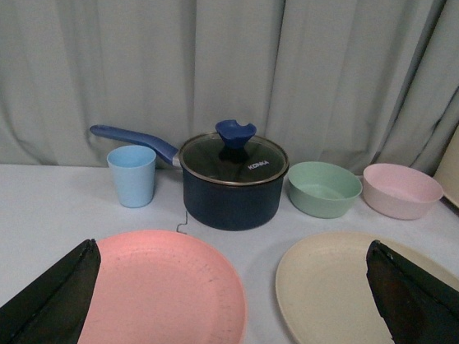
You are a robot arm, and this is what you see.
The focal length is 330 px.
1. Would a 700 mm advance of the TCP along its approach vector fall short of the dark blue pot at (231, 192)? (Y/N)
N
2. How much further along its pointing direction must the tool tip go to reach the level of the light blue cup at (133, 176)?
35.4 cm
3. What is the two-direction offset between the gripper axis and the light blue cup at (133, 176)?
10.4 cm left, 18.4 cm down
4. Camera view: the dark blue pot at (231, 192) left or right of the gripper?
right
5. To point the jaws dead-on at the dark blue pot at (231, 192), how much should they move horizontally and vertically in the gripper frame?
4.0 cm right, 18.1 cm down
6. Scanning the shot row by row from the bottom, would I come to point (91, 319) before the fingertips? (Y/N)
Y
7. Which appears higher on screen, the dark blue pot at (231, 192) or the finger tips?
the dark blue pot at (231, 192)
